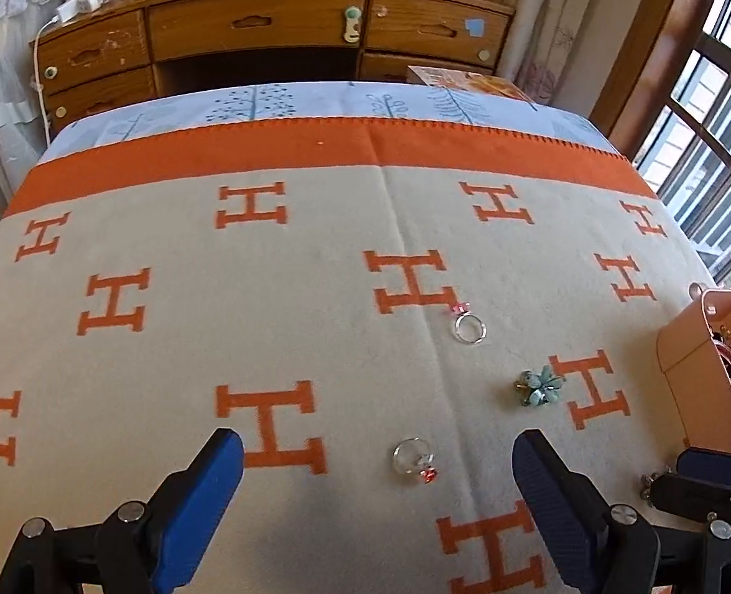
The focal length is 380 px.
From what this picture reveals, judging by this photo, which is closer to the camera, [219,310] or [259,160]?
[219,310]

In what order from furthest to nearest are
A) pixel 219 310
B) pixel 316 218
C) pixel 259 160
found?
pixel 259 160 → pixel 316 218 → pixel 219 310

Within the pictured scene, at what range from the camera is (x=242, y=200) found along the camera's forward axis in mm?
242

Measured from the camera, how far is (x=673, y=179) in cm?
58.5

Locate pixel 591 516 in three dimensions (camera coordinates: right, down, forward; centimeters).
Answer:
(5.1, 4.8, 6.4)

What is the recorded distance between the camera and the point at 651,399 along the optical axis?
185 mm

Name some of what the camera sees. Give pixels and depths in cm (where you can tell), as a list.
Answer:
- red-stone ring (415,461)
- blue flower brooch (541,385): 17.2 cm

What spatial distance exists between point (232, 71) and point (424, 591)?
1010 mm

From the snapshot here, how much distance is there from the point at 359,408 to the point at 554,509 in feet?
0.343

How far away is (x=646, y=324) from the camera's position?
0.719ft

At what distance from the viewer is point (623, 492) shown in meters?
0.149

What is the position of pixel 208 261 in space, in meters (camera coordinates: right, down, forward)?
(-0.091, -0.022, 0.210)

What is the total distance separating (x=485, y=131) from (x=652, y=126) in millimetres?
627

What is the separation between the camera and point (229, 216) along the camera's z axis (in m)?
0.232

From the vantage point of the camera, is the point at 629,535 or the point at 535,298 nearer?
the point at 629,535

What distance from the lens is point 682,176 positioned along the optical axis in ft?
1.966

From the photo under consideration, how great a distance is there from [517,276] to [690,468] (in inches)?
6.17

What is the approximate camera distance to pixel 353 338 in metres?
0.189
